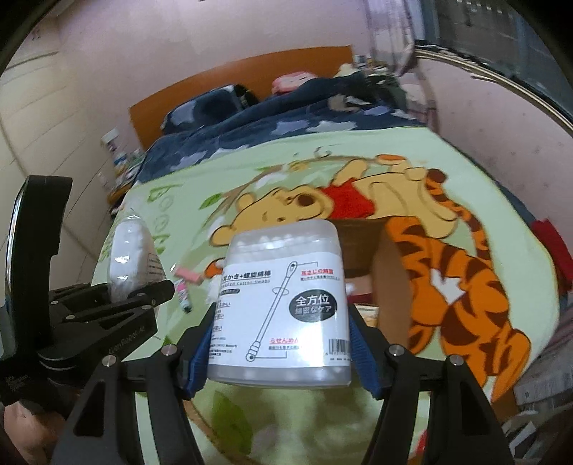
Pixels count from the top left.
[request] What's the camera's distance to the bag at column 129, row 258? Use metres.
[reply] 0.143
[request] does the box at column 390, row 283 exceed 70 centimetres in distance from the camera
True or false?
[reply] false
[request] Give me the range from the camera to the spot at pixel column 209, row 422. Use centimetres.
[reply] 30.6
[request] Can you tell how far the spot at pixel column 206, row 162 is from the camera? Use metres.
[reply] 0.945
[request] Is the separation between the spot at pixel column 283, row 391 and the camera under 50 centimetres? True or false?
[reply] true
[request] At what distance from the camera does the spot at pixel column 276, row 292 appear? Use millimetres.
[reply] 95
